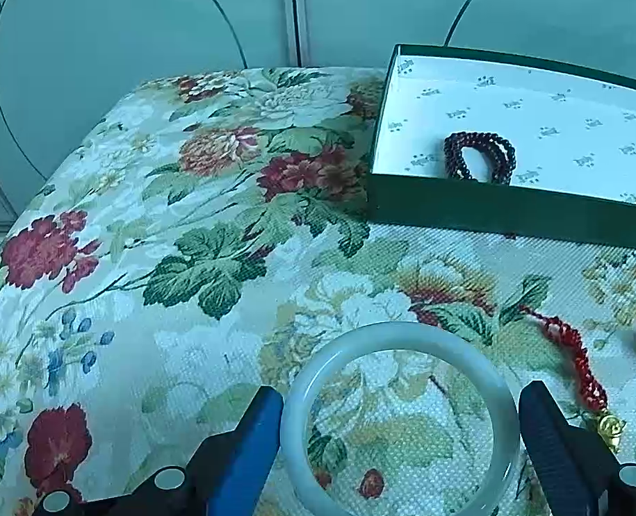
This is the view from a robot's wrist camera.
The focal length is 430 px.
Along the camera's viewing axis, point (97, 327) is 22.0 centimetres out.
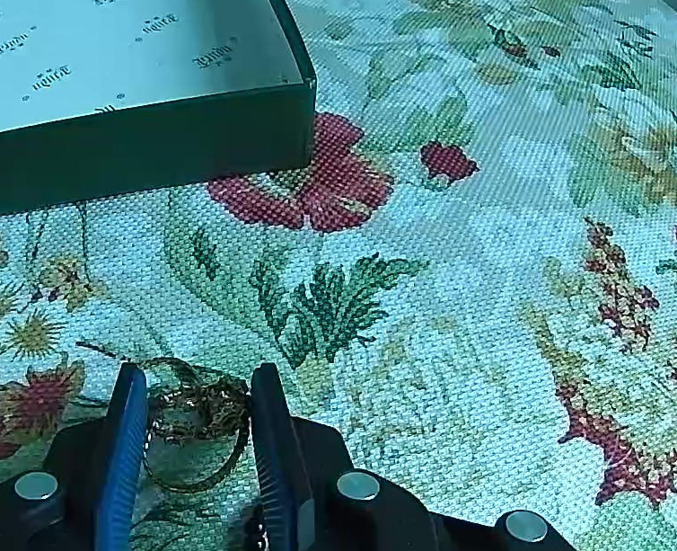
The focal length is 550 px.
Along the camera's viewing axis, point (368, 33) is 24.1 centimetres out.
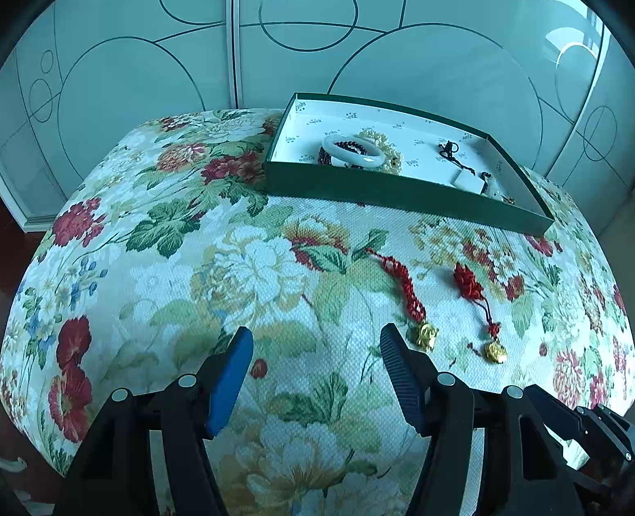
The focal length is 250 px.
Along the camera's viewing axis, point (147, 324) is 13.6 centimetres out.
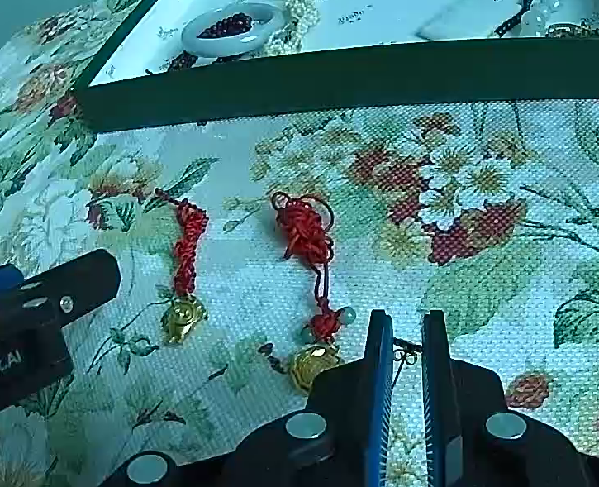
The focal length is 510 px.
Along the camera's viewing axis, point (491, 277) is 17.0 centimetres out.
